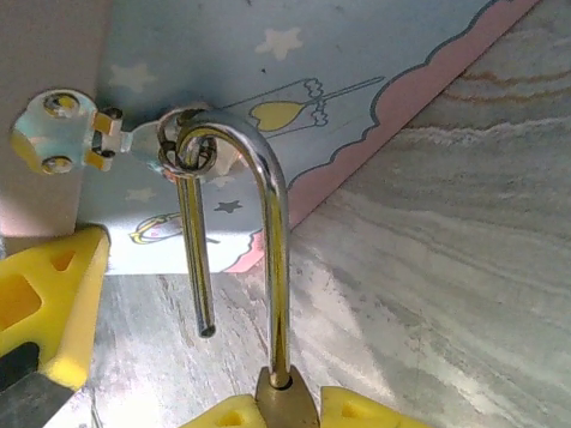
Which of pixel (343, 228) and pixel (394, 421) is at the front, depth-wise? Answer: pixel (394, 421)
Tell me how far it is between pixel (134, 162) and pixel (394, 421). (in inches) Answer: 2.8
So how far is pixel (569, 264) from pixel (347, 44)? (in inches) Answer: 1.9
